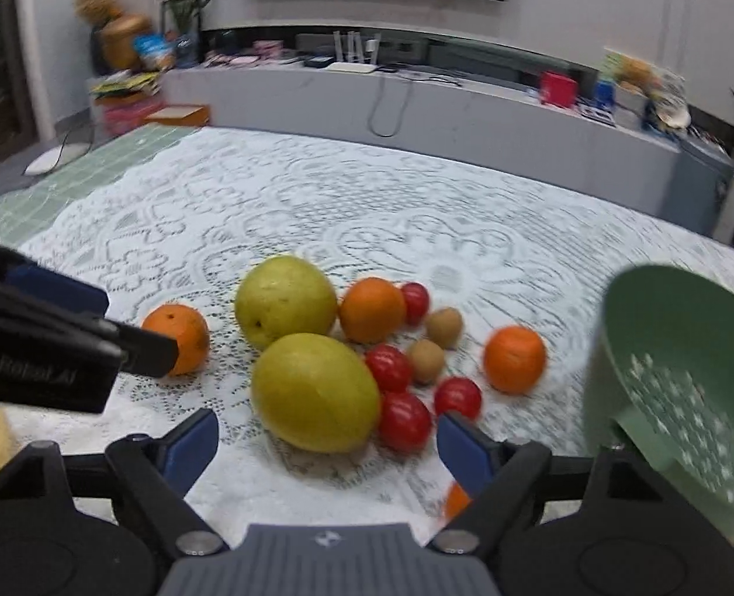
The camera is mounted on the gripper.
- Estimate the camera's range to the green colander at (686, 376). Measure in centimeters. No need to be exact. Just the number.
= 28
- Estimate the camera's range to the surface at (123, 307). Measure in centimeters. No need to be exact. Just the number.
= 31
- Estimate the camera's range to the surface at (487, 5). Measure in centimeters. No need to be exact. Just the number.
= 149
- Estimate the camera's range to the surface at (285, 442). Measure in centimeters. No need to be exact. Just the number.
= 23
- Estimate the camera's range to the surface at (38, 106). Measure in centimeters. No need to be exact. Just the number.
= 190
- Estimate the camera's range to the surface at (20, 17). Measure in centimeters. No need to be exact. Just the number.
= 151
